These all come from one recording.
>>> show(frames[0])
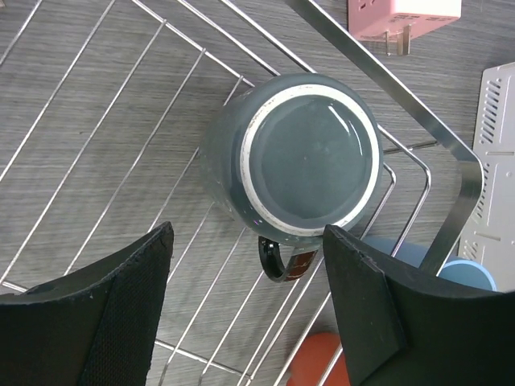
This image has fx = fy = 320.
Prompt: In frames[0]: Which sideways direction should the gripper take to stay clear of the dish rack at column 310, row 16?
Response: Left.

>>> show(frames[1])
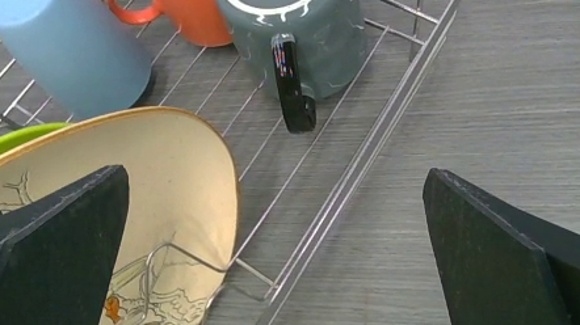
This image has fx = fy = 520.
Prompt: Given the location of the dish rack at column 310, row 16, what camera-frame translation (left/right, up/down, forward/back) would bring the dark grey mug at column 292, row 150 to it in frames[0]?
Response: Right 0.008 m, up 0.062 m, forward 0.000 m.

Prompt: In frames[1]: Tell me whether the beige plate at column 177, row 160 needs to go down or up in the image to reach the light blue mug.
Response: Up.

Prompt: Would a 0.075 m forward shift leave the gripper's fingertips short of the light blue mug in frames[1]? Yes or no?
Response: Yes.

